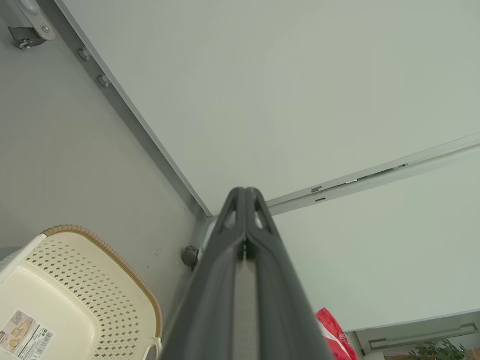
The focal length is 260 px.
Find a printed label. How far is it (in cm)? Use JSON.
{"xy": [24, 336], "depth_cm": 40.9}
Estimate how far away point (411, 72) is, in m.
0.653
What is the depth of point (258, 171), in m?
0.869
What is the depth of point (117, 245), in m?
0.654
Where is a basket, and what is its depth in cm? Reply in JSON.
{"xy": [55, 318], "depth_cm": 46.2}
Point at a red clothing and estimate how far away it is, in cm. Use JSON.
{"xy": [329, 322], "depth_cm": 64.9}
